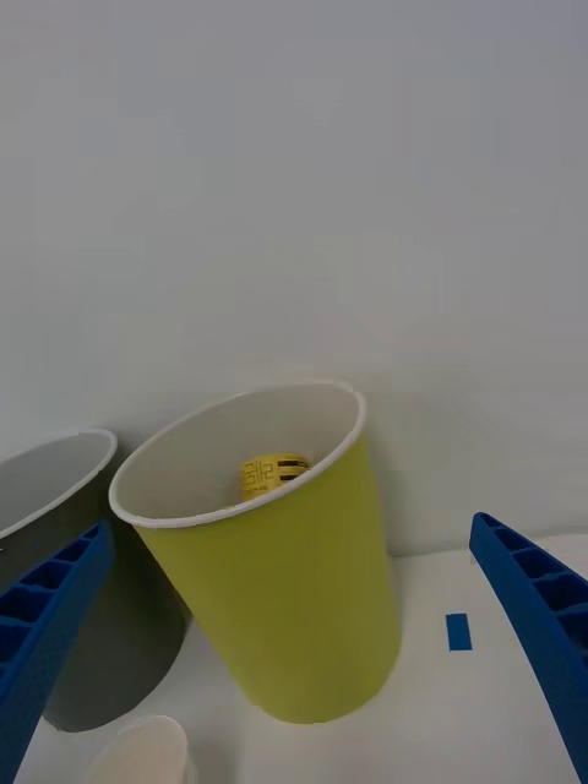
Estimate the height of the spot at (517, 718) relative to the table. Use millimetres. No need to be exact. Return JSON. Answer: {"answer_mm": 0}
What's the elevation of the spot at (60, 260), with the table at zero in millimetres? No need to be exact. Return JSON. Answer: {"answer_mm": 392}
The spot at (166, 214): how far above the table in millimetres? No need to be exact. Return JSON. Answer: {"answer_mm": 398}
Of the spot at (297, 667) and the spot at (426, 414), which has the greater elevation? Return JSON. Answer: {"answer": "spot at (426, 414)"}
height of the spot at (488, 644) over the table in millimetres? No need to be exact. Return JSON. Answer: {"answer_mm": 0}
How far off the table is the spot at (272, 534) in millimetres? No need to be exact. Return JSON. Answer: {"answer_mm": 193}
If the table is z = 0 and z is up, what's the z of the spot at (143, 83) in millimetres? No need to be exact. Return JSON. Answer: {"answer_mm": 501}
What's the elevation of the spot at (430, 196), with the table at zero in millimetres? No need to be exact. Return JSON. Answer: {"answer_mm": 344}
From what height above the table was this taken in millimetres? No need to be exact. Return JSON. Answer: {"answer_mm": 373}
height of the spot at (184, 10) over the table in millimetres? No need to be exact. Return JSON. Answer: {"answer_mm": 533}
